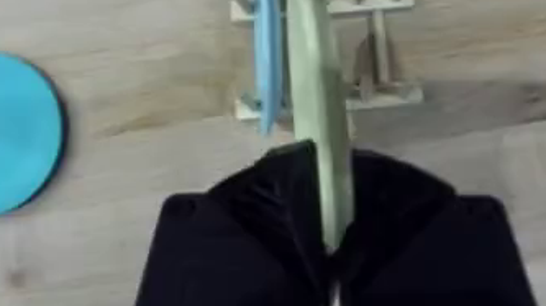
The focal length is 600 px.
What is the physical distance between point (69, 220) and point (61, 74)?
10.3 centimetres

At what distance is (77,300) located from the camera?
16.98 inches

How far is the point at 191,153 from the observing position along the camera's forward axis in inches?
16.76

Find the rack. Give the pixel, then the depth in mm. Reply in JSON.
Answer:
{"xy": [369, 74], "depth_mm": 410}

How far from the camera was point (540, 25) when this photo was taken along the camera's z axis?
39.9 cm

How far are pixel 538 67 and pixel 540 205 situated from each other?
0.311 ft

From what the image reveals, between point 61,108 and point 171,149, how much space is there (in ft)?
0.275

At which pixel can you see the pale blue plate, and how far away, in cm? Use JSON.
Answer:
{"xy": [264, 41], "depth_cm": 30.9}

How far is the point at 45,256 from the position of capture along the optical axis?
0.435 metres

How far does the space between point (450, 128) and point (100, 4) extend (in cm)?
26.4

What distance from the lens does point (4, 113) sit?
1.437ft

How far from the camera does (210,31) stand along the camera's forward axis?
427 millimetres

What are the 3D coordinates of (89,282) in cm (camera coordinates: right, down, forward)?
(-12.4, 8.8, 43.1)

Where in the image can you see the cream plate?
(320, 148)

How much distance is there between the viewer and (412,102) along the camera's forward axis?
1.287 ft

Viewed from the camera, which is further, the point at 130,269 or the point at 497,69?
the point at 130,269

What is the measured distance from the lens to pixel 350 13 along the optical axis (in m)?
0.407

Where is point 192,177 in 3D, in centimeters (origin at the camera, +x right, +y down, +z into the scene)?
(-5.5, 1.7, 42.5)

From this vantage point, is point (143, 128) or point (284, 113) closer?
point (284, 113)
